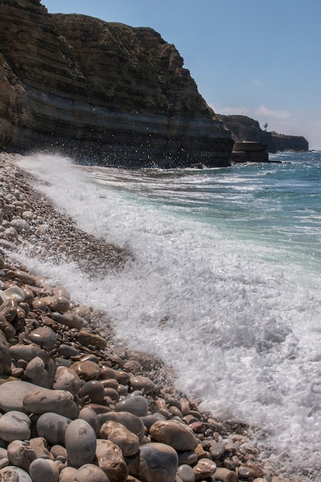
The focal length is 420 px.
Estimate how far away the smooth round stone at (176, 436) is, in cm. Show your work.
Opposite edges: (152, 424), (197, 445)
Real size ≈ 28.0 cm
Size in pixels = √((197 − 152)² + (445 − 424)²) = 50 px
Depth = focal length × real size ÷ size in pixels = 420 × 28.0 ÷ 50 = 235.2 cm
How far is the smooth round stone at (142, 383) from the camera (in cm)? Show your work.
Opposite edges: (129, 381), (155, 386)
Real size ≈ 18.2 cm
Size in pixels = √((155 − 129)² + (386 − 381)²) = 26 px
Depth = focal length × real size ÷ size in pixels = 420 × 18.2 ÷ 26 = 294.0 cm
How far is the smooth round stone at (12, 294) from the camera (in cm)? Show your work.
Opposite edges: (3, 290), (25, 297)
Real size ≈ 17.7 cm
Size in pixels = √((25 − 3)² + (297 − 290)²) = 23 px
Depth = focal length × real size ÷ size in pixels = 420 × 17.7 ÷ 23 = 323.2 cm
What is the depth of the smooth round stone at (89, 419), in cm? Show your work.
Opposite edges: (80, 410), (99, 428)
Real size ≈ 13.6 cm
Size in pixels = √((99 − 80)² + (428 − 410)²) = 26 px
Depth = focal length × real size ÷ size in pixels = 420 × 13.6 ÷ 26 = 219.7 cm
